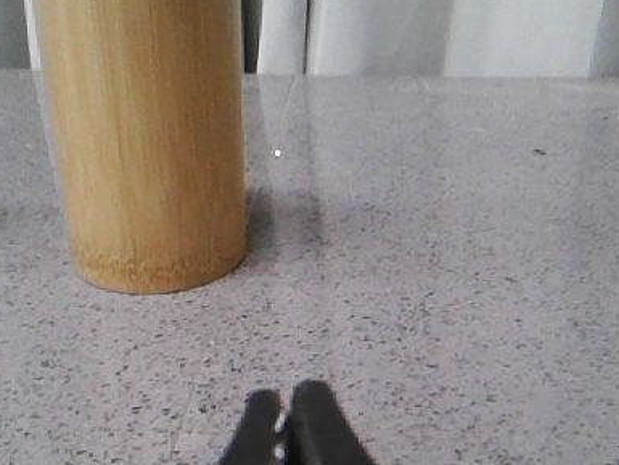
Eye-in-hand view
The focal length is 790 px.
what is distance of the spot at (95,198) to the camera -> 31.1 centimeters
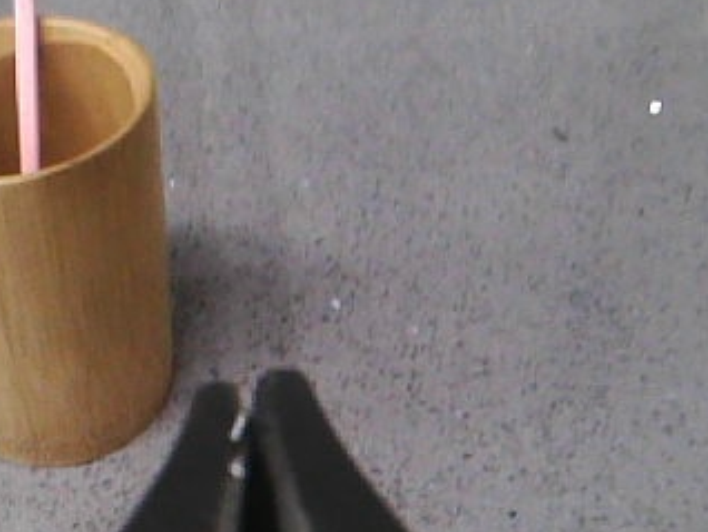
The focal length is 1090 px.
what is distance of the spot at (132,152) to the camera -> 29.8 centimeters
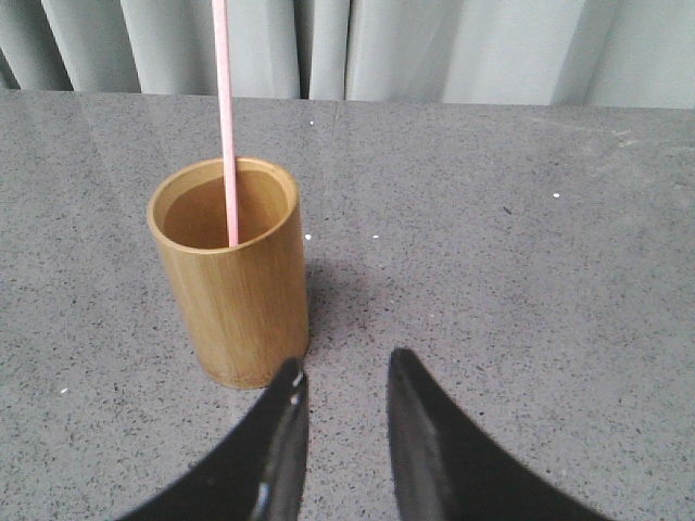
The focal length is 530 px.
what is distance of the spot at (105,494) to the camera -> 30.4 centimeters
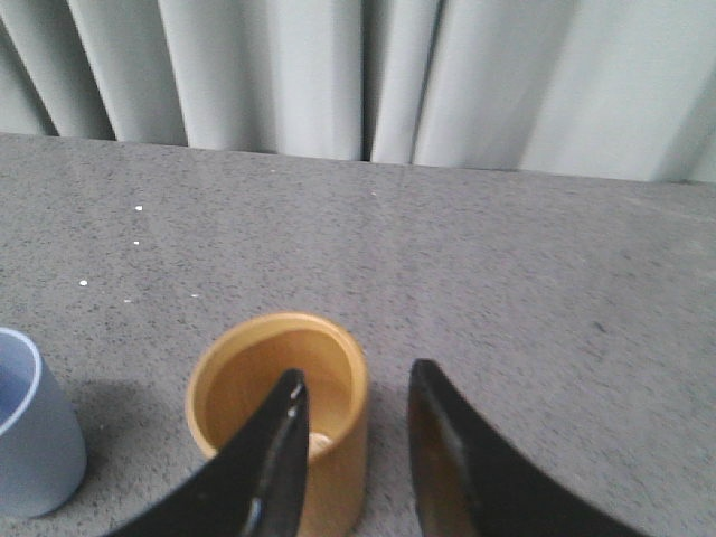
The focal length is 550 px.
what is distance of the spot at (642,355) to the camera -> 40.6 centimeters
